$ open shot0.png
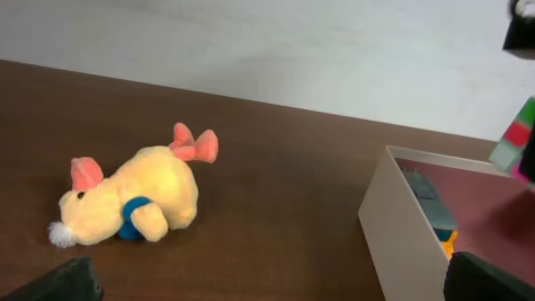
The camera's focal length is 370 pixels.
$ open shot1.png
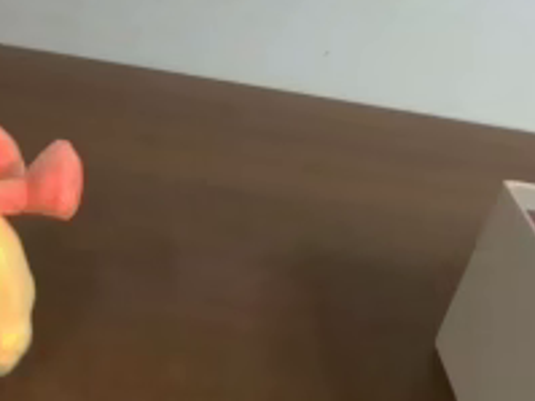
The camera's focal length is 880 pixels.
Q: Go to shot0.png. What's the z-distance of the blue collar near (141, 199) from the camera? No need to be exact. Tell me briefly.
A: Around 30cm.
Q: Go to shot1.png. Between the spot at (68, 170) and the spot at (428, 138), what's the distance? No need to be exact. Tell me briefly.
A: Around 35cm, point to point.
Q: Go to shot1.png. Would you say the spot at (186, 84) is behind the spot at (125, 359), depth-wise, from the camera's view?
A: Yes.
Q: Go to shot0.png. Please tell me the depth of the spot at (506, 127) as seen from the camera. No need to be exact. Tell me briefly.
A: Somewhere near 67cm.
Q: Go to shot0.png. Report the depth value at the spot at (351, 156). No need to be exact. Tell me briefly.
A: 52cm or so.
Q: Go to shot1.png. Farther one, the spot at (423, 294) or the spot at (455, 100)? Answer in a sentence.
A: The spot at (455, 100), it's more distant.
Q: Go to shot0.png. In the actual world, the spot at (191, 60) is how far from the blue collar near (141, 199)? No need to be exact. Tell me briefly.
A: Just about 34cm.
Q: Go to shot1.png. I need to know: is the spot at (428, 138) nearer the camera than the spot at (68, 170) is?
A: No.
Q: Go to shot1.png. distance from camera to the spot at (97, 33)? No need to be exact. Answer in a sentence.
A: It's roughly 60cm from the lens.
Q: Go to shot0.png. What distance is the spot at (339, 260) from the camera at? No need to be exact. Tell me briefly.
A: Approximately 35cm.
